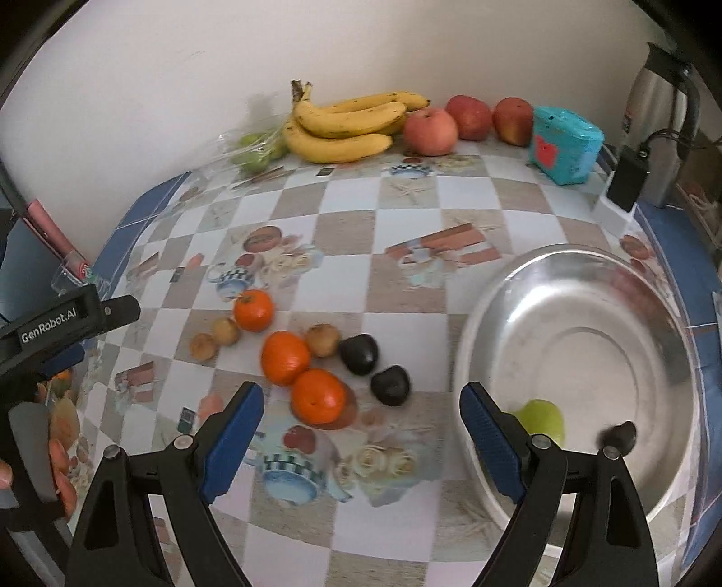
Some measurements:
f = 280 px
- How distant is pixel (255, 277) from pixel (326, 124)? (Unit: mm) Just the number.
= 232
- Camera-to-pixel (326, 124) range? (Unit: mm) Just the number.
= 313
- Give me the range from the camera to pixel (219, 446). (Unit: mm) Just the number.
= 69
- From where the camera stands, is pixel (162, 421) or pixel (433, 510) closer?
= pixel (433, 510)
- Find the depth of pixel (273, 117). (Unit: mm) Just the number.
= 412
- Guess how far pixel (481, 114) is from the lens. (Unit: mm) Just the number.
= 291
